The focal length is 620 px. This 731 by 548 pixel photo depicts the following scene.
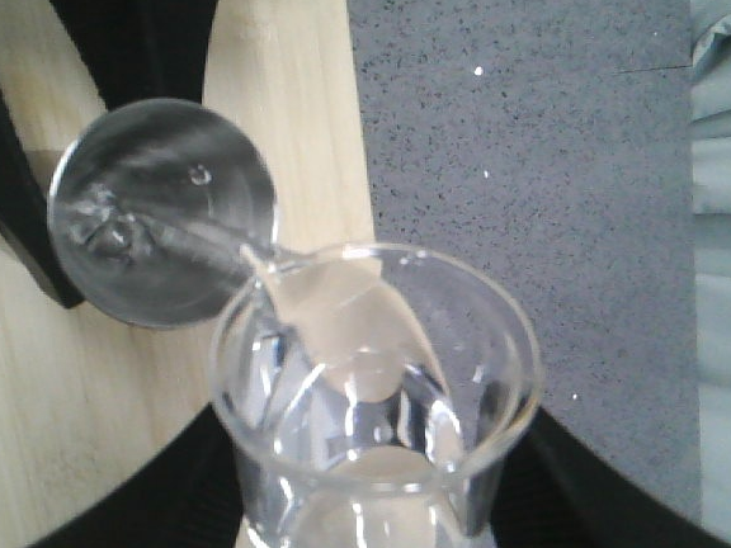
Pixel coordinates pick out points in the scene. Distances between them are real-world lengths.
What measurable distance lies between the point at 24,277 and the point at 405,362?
0.499 feet

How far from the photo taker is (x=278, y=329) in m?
0.112

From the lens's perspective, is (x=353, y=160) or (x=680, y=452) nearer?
(x=353, y=160)

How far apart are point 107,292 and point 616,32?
0.405 m

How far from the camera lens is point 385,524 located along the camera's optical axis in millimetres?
100

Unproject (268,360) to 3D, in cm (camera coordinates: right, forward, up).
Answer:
(-1.7, 11.2, -1.6)

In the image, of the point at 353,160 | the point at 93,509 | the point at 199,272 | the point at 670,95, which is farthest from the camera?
the point at 670,95

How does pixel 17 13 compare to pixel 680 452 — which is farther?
pixel 680 452

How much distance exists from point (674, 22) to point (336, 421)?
18.26 inches

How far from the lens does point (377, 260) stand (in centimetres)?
11.4

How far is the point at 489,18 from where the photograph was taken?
1.150 ft

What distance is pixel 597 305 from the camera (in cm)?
43.8

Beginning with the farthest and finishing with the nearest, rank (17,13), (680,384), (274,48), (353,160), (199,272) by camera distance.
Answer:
(680,384), (353,160), (274,48), (17,13), (199,272)

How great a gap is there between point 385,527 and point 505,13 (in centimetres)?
33.1

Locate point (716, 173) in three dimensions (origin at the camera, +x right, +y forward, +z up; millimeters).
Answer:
(276, 487, 79)

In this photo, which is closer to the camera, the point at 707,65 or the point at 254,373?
the point at 254,373

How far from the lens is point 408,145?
32.6cm

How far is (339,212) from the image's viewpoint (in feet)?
0.928

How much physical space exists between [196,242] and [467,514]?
0.277 ft

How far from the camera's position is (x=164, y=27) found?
14.2 centimetres

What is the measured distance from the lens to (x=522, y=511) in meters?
0.095

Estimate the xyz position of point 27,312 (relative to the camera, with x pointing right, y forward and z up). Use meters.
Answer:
(-0.114, 0.214, -0.013)

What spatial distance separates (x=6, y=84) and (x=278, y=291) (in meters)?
0.152
